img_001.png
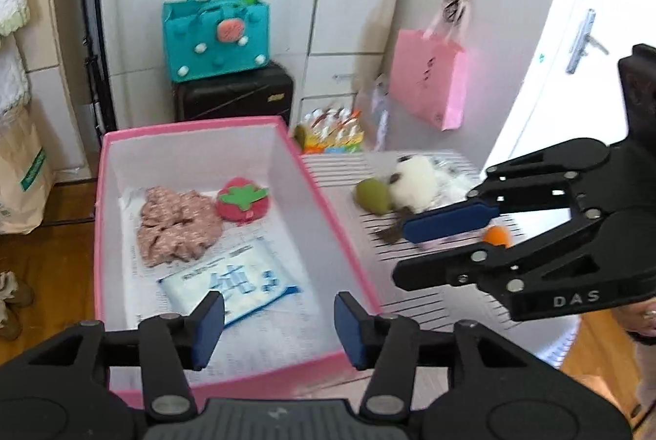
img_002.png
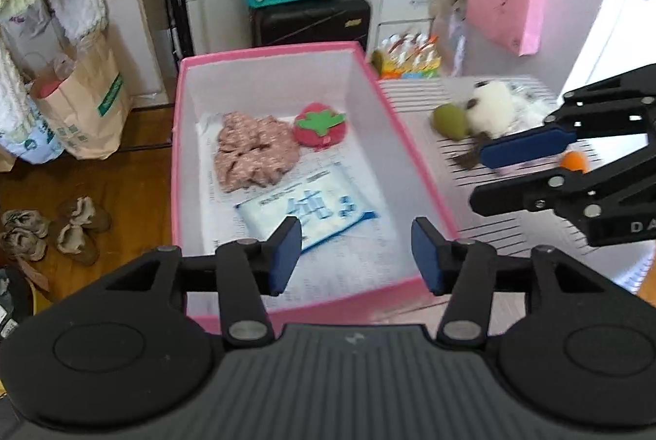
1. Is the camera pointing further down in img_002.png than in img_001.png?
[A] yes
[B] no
A
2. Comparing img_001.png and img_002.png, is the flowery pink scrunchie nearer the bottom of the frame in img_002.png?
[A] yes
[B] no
B
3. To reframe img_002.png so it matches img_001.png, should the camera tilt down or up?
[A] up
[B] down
A
